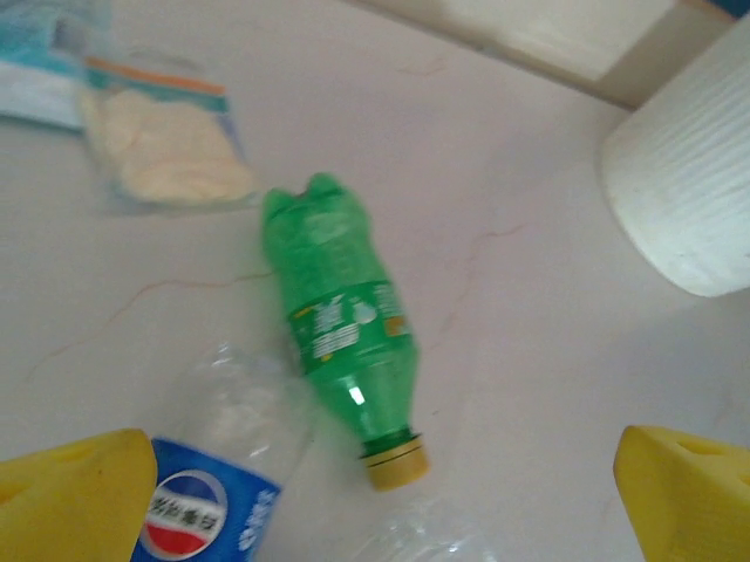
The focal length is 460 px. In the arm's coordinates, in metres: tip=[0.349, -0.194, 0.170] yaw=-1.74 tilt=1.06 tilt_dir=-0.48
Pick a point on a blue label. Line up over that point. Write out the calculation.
Blue label: pixel (211, 504)
Where the gripper would land: (258, 493)
Error right in the image ≈ -0.017 m
Error up in the image ≈ -0.004 m
Image right, in the arm's axes = (cos(yaw), sin(yaw)) = (cos(-1.74), sin(-1.74)) = (-0.168, -0.986)
Image up, in the arm's axes = (-sin(yaw), cos(yaw)) = (0.986, -0.168)
Move = error right * image right + error up * image up = -0.017 * (-0.168, -0.986) + (-0.004) * (0.986, -0.168) = (-0.001, 0.017) m
Goal = tip + move = (0.349, -0.194) + (-0.001, 0.017) = (0.348, -0.177) m
Length of the move = sqrt((-0.001)^2 + 0.017^2) = 0.017 m
Lined up already (within 0.02 m)? 0.017 < 0.02, so yes
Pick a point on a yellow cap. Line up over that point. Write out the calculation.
Yellow cap: pixel (397, 464)
Where the gripper would land: (258, 493)
Error right in the image ≈ 0.066 m
Error up in the image ≈ 0.016 m
Image right, in the arm's axes = (cos(yaw), sin(yaw)) = (cos(-1.74), sin(-1.74)) = (-0.168, -0.986)
Image up, in the arm's axes = (-sin(yaw), cos(yaw)) = (0.986, -0.168)
Move = error right * image right + error up * image up = 0.066 * (-0.168, -0.986) + 0.016 * (0.986, -0.168) = (0.005, -0.068) m
Goal = tip + move = (0.349, -0.194) + (0.005, -0.068) = (0.354, -0.262) m
Length of the move = sqrt(0.005^2 + (-0.068)^2) = 0.068 m
Lined up already (within 0.02 m)? 0.068 >= 0.02, so no
